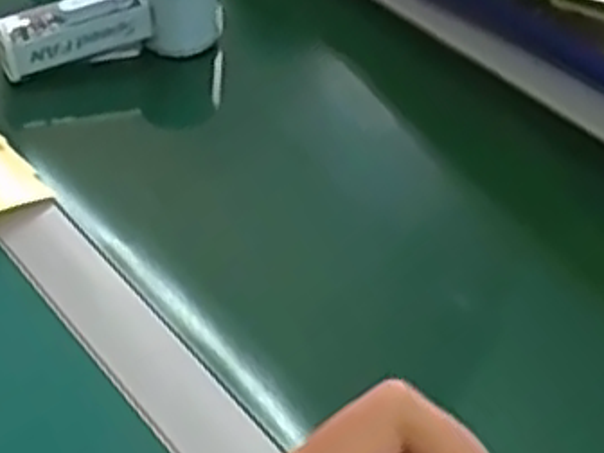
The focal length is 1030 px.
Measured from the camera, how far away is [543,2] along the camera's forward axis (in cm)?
72.9

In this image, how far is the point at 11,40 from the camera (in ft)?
2.094

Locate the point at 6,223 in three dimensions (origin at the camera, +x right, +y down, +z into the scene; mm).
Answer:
(-163, -2, 553)

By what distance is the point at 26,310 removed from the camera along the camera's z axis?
0.545 m

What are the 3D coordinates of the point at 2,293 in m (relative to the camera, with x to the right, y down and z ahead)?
(-0.162, 0.036, 0.542)

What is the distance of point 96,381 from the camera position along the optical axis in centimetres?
55.9

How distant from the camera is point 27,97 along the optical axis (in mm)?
675

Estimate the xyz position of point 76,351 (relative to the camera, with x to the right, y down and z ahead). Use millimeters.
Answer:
(-124, 69, 554)

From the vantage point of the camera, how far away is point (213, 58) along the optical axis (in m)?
0.720

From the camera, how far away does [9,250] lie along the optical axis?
0.556m

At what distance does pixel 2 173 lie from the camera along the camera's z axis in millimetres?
569

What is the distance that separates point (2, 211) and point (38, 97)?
148mm

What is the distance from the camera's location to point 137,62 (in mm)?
701
